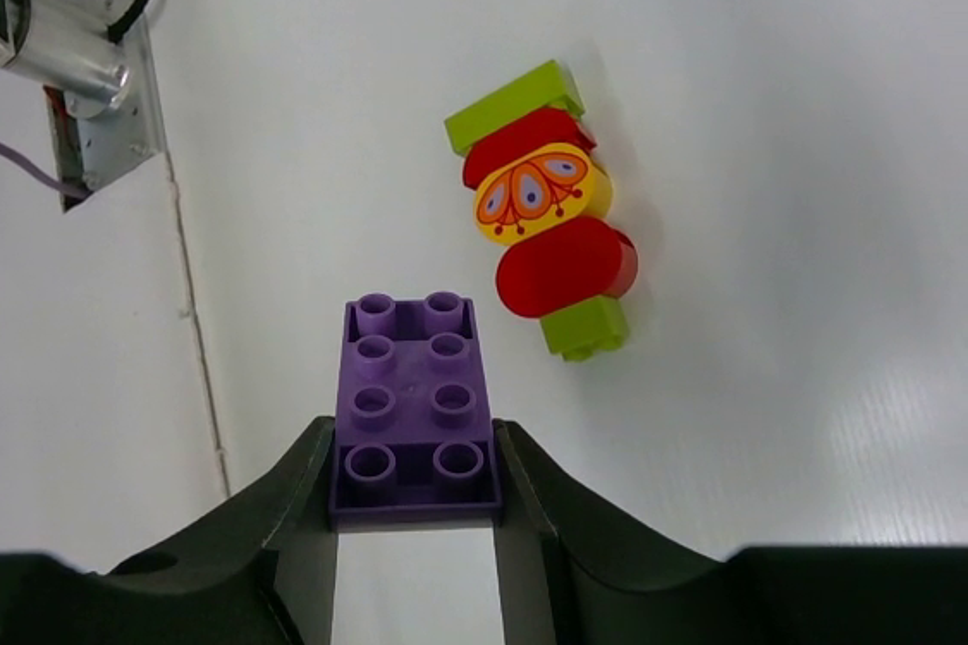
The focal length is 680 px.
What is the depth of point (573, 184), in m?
0.314
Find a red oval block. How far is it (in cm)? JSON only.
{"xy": [576, 260], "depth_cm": 31.2}
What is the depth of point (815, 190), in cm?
29.1
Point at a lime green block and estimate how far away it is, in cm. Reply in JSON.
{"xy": [545, 86], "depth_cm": 32.2}
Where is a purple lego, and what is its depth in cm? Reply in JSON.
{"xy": [415, 432], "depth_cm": 13.1}
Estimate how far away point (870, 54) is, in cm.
28.1
